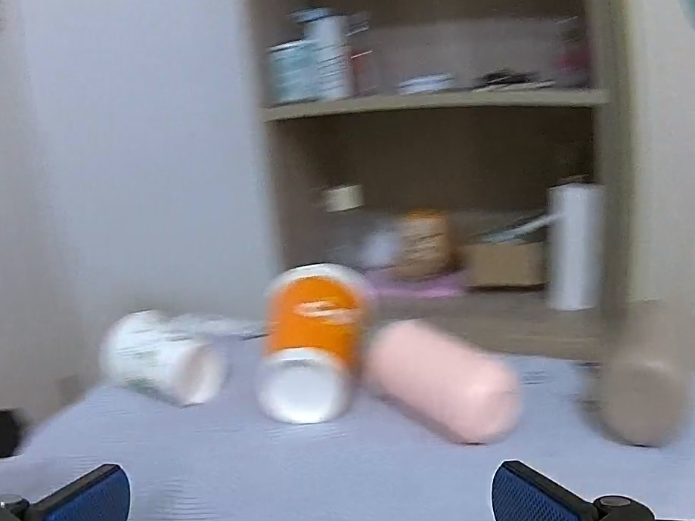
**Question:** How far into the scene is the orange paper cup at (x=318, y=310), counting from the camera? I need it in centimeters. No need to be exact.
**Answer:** Roughly 45 cm.

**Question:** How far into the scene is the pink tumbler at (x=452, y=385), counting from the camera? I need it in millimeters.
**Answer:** The pink tumbler at (x=452, y=385) sits about 359 mm away.

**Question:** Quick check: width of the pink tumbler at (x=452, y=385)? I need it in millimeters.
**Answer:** 61 mm

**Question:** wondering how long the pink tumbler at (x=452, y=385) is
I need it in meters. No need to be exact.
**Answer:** I make the pink tumbler at (x=452, y=385) about 0.12 m.

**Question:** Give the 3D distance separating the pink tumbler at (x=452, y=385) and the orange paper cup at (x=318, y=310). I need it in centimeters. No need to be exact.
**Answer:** 13 cm

